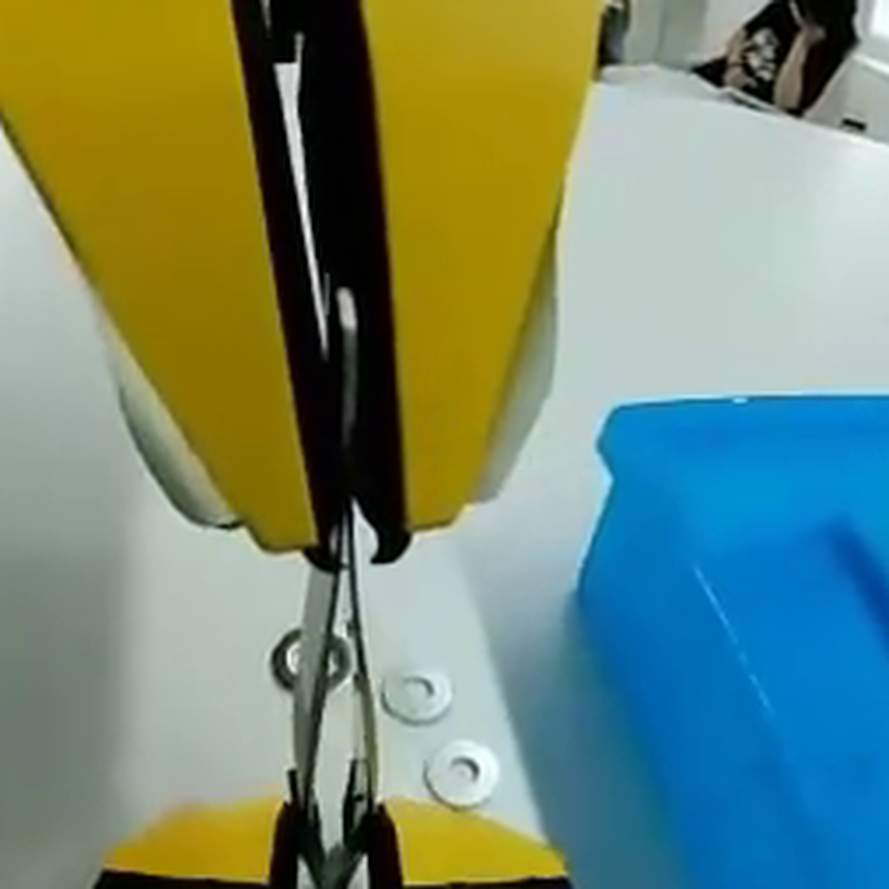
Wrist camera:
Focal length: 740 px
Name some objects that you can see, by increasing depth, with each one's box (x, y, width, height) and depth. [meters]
metal washer: [424, 738, 76, 74], 0.147 m
metal washer: [378, 668, 77, 60], 0.161 m

